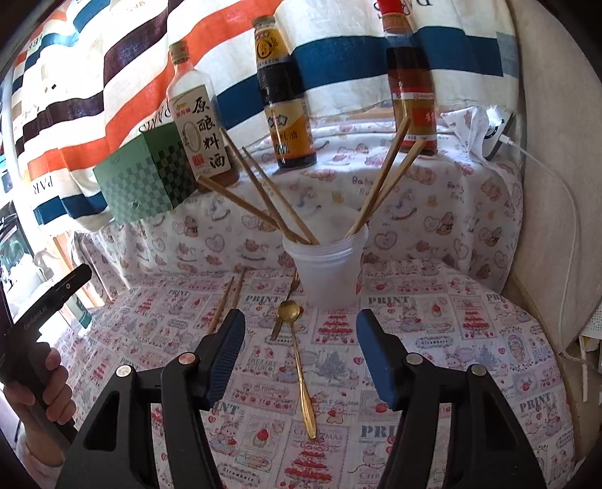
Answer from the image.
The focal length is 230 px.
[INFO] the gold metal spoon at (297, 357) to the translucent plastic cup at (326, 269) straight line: 10.2 cm
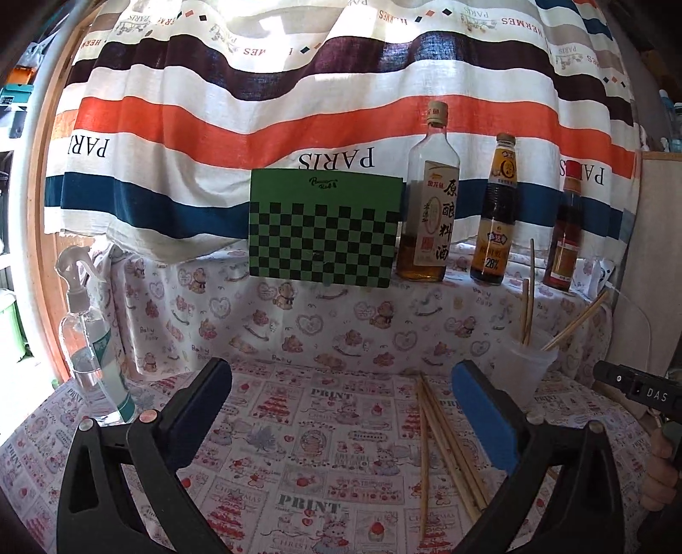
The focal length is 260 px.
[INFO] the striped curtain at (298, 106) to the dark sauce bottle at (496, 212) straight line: 32.5 cm
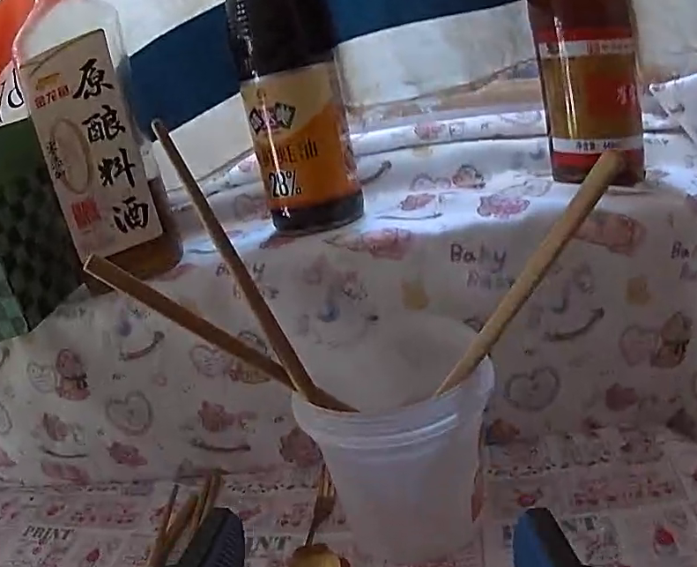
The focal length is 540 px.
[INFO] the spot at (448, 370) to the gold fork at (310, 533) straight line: 12.3 cm
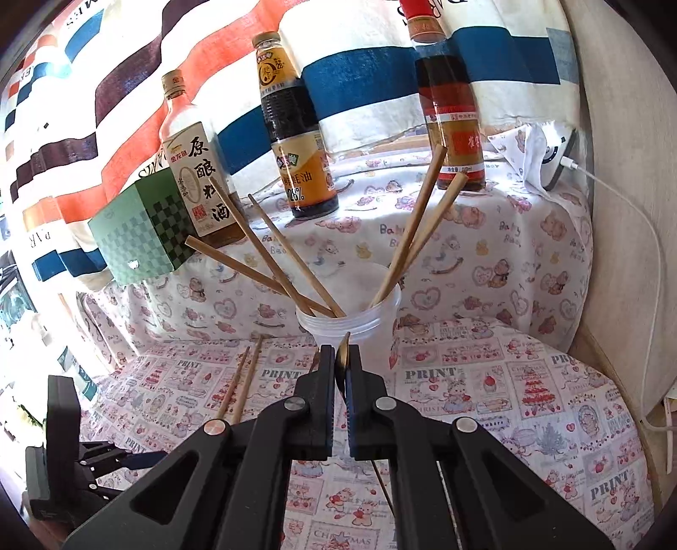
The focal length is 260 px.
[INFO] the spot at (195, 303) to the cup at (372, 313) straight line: 27.4 cm
